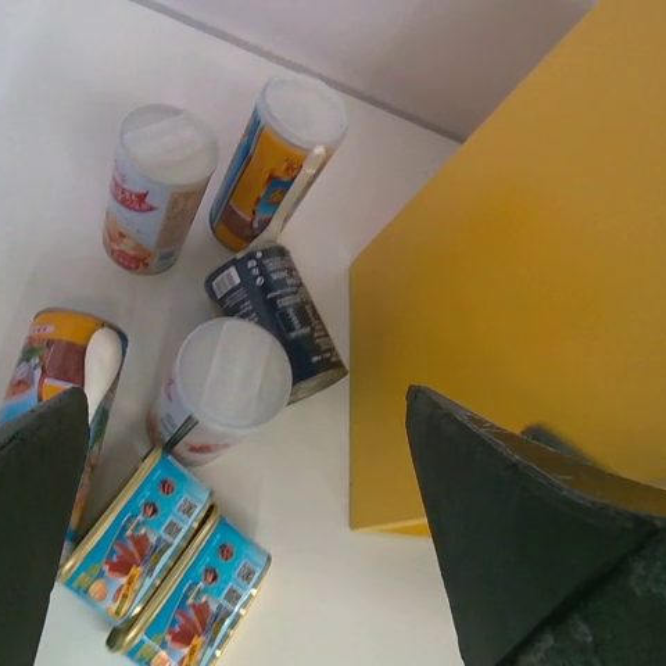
**Question:** Going by the picture, should the white-pink tube at (160, 188) be shifted right or left to make it more off-centre?
**Answer:** left

**Question:** After trading the spots of the orange-blue tube at (278, 160) and the white-pink tube at (160, 188), which way would the white-pink tube at (160, 188) have moved in the picture, left or right?
**Answer:** right

